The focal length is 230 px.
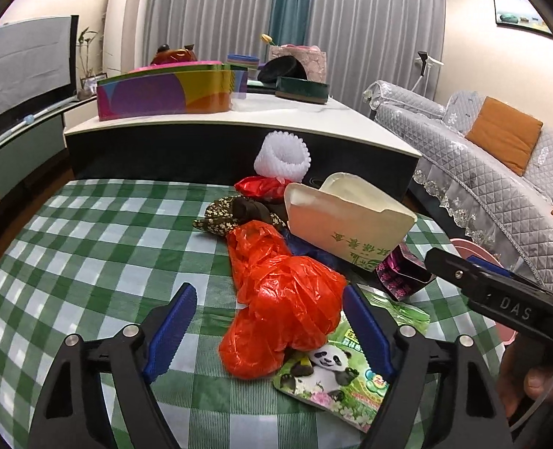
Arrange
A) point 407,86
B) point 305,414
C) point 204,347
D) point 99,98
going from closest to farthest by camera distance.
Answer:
point 305,414 < point 204,347 < point 99,98 < point 407,86

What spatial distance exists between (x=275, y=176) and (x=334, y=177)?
0.295ft

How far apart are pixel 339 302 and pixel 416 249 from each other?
0.21 metres

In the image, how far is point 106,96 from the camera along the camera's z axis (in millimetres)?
246

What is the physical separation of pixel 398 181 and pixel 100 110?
501 mm

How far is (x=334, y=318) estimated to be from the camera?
0.12 meters

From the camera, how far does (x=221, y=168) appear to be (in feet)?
0.98

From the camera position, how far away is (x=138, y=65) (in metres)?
1.30

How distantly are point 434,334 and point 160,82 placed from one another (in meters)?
0.46

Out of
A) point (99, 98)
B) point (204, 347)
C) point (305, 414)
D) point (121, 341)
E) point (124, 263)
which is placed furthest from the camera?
point (99, 98)

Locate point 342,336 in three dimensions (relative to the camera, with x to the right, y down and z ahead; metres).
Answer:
(0.054, 0.090, 0.161)

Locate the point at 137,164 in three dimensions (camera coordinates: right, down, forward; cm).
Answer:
(-21.0, -9.2, 28.8)

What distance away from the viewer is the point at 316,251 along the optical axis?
0.663ft

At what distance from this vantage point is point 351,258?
0.19 m

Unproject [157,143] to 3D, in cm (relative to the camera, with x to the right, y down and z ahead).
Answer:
(-16.5, -11.4, 27.1)

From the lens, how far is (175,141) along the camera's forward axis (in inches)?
10.69

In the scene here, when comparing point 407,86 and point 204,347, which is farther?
point 407,86

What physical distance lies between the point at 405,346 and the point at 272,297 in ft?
0.22

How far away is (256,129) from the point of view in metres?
0.27

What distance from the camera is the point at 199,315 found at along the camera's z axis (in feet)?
0.55

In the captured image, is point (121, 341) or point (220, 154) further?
point (220, 154)

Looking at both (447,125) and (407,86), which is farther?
(407,86)

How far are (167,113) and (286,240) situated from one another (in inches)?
10.06
